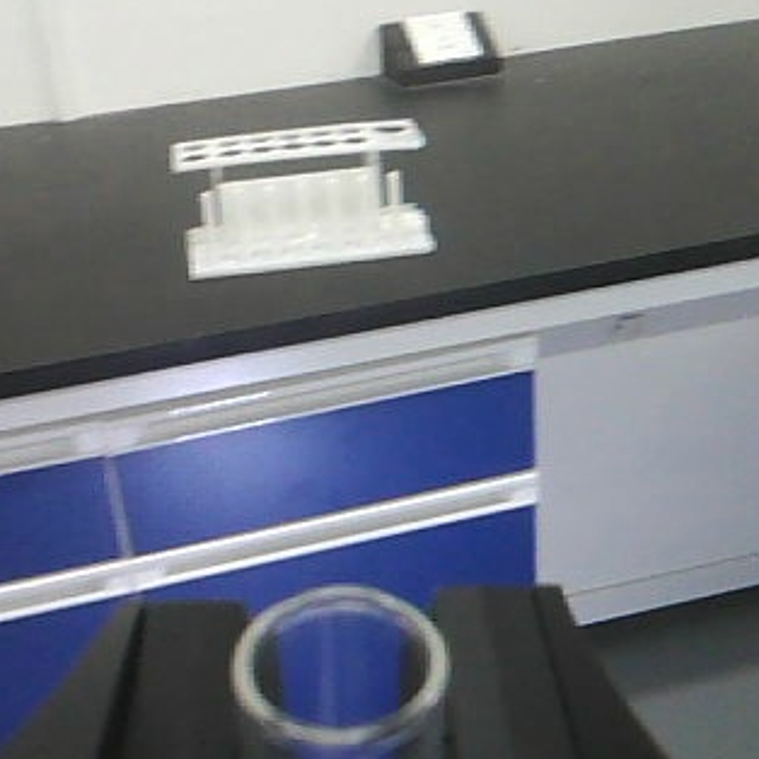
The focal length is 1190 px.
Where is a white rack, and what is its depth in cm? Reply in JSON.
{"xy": [329, 216], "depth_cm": 107.3}
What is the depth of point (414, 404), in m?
1.047
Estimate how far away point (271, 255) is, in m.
1.050
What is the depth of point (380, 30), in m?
1.607
